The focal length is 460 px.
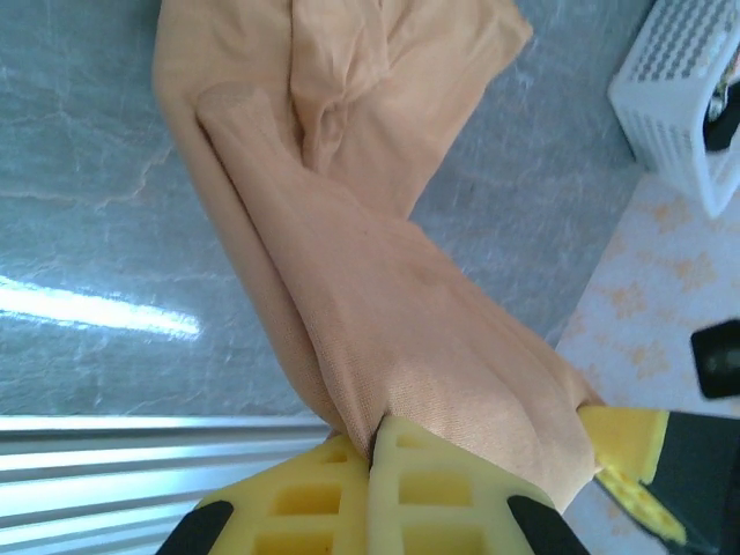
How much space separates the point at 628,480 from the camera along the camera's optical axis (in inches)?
8.11

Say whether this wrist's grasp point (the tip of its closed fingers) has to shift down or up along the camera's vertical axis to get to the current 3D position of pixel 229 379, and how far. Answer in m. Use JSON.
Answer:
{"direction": "down", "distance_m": 0.034}

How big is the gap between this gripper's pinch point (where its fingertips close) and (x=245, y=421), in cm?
26.2

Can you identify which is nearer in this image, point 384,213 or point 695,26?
point 384,213

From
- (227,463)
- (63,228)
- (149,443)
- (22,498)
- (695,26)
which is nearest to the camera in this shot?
(63,228)

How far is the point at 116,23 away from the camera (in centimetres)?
19.5

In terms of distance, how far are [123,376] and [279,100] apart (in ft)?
0.584

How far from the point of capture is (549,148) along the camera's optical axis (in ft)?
1.491

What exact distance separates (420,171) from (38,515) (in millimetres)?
315

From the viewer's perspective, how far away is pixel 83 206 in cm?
21.4

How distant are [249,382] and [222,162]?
0.191 m

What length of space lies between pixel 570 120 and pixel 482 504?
483 millimetres

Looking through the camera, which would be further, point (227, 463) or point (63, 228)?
point (227, 463)

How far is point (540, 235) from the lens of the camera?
50.8 cm

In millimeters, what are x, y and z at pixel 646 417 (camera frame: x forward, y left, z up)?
(205, -129, -63)

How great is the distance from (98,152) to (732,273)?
29.25 inches

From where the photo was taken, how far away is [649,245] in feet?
2.243

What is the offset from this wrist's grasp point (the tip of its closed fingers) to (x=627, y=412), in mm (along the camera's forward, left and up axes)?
(117, -122, -28)

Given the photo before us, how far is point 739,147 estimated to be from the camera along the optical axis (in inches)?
22.41

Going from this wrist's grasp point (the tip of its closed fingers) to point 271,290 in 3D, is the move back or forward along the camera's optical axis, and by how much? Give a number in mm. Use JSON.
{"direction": "forward", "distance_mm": 23}

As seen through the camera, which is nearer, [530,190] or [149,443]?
[149,443]

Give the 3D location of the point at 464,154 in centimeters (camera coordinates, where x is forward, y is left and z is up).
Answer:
(37.4, -8.2, 10.2)

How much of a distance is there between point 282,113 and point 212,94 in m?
0.052

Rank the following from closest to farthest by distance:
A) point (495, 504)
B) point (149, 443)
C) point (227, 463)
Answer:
point (495, 504) → point (149, 443) → point (227, 463)

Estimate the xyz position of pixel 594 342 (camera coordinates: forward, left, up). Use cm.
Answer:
(70.2, -35.8, -10.0)

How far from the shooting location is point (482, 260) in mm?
452

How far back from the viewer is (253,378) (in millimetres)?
320
